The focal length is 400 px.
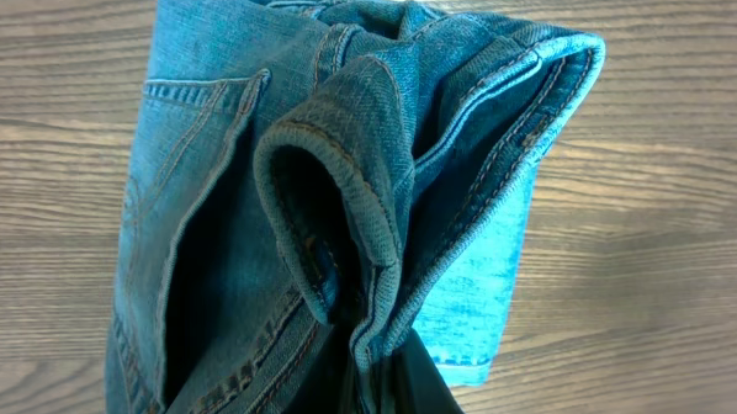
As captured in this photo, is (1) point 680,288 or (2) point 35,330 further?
(1) point 680,288

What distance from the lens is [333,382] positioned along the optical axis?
66 millimetres

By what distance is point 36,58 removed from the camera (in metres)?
0.234

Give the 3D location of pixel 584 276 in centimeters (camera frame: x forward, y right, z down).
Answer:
(33.1, 18.2, 5.9)

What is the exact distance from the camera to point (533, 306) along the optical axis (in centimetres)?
33.0

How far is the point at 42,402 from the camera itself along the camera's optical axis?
0.935 feet

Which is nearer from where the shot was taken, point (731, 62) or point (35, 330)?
point (35, 330)

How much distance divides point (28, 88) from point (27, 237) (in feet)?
0.306

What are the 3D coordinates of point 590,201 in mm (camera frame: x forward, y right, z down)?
(315, 178, -4)

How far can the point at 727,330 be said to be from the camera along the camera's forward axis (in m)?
0.372

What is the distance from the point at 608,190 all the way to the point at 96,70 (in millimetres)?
369

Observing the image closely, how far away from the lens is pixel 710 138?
31.8 centimetres

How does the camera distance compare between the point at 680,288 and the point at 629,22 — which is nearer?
the point at 629,22

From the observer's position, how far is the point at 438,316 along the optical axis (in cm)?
28.2

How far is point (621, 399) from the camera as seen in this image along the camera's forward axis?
372 millimetres

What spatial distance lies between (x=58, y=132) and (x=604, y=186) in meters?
0.384

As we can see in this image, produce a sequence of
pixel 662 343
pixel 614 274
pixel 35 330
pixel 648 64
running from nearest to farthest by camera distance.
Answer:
pixel 35 330
pixel 648 64
pixel 614 274
pixel 662 343

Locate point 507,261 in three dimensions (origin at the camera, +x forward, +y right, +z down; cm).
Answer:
(28.7, 10.0, 4.0)

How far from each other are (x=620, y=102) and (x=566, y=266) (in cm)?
13.5

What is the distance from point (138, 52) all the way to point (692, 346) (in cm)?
51.5

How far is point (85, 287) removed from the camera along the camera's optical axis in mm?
270

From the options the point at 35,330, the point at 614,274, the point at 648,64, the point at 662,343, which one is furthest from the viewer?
the point at 662,343

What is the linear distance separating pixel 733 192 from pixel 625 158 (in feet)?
0.383
